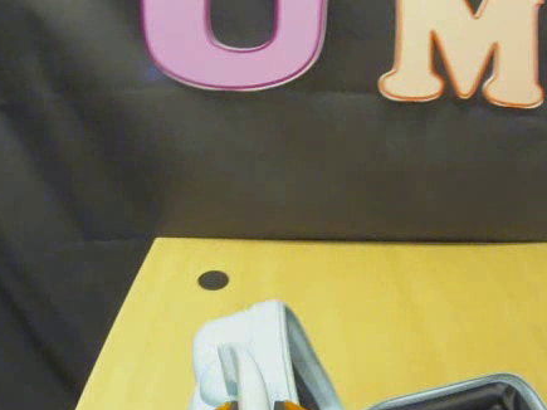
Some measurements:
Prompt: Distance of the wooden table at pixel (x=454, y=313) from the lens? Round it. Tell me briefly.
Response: The wooden table at pixel (x=454, y=313) is at a depth of 58 cm.

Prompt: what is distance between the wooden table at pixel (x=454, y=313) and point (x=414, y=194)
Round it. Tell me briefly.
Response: The distance from the wooden table at pixel (x=454, y=313) to point (x=414, y=194) is 26 cm.

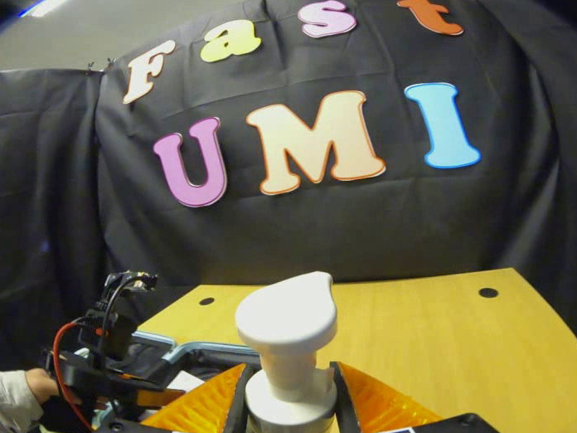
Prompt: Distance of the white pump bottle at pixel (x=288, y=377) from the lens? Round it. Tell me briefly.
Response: The white pump bottle at pixel (x=288, y=377) is at a depth of 8 cm.

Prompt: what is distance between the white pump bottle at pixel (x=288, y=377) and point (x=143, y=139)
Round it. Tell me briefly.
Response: The distance from the white pump bottle at pixel (x=288, y=377) to point (x=143, y=139) is 111 cm.

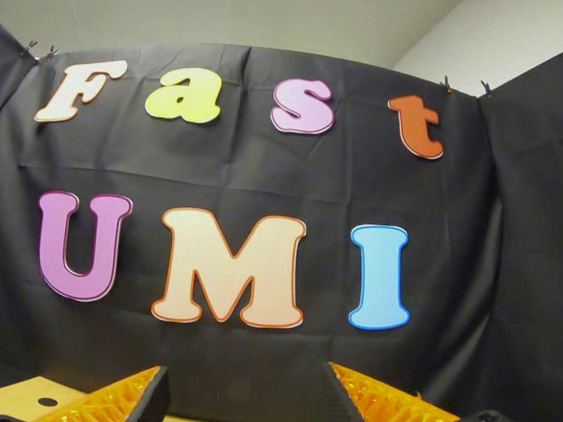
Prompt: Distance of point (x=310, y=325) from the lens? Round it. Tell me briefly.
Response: Point (x=310, y=325) is at a depth of 70 cm.

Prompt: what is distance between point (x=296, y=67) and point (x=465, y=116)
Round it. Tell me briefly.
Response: The distance from point (x=296, y=67) to point (x=465, y=116) is 70 cm.

